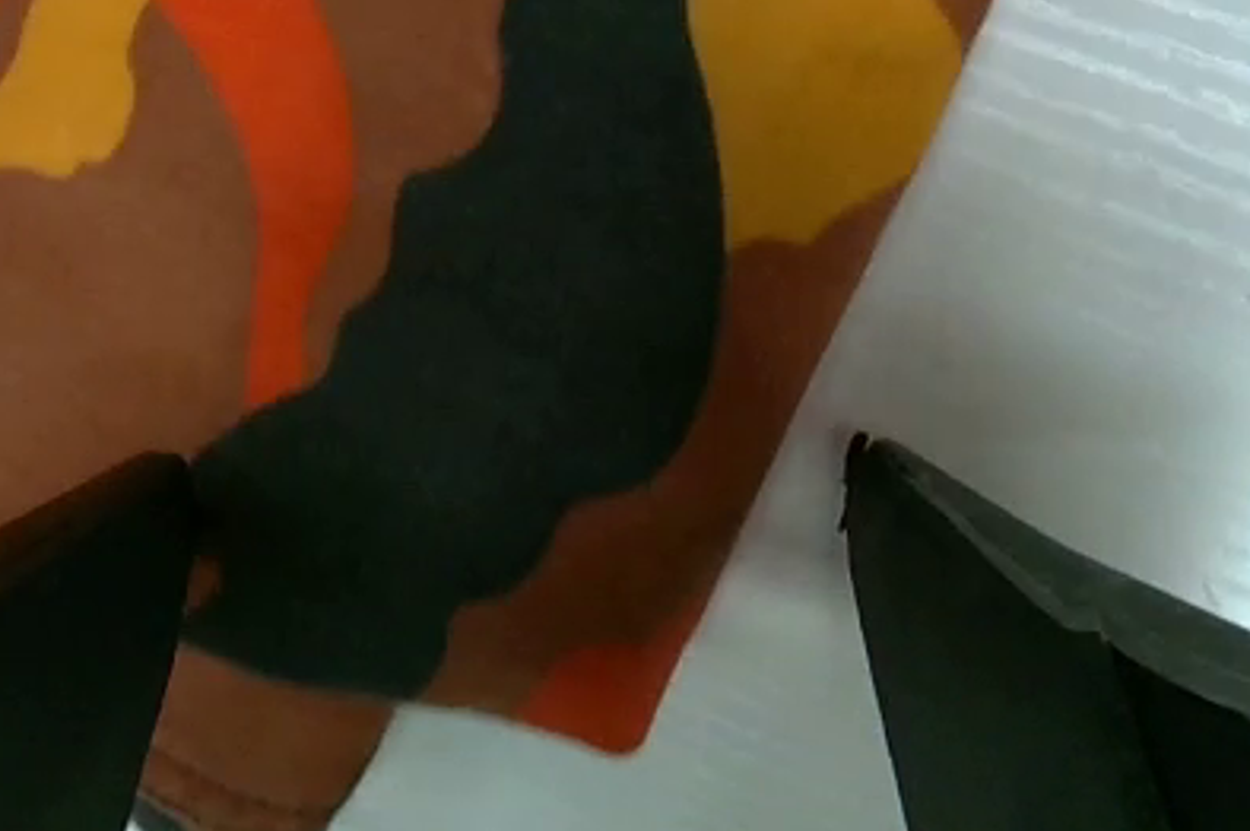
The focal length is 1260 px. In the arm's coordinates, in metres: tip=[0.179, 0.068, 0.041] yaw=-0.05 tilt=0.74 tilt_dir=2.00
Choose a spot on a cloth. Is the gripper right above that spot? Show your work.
Cloth: pixel (318, 17)
Going straight down, the gripper lands at: (517, 472)
Gap right in the picture ~ -0.024 m
Gap up in the picture ~ 0.053 m
Picture right, in the arm's axes = (cos(yaw), sin(yaw)) = (cos(-0.05), sin(-0.05)) = (0.999, -0.050)
Picture up, in the arm's axes = (-sin(yaw), cos(yaw)) = (0.050, 0.999)
Move = gap right * picture right + gap up * picture up = -0.024 * (0.999, -0.050) + 0.053 * (0.050, 0.999) = (-0.021, 0.054) m
New position = tip + move = (0.179, 0.068) + (-0.021, 0.054) = (0.158, 0.122) m
Length of the move = sqrt((-0.021)**2 + 0.054**2) = 0.058 m
Lined up (within 0.02 m)? 0.058 >= 0.02, so no
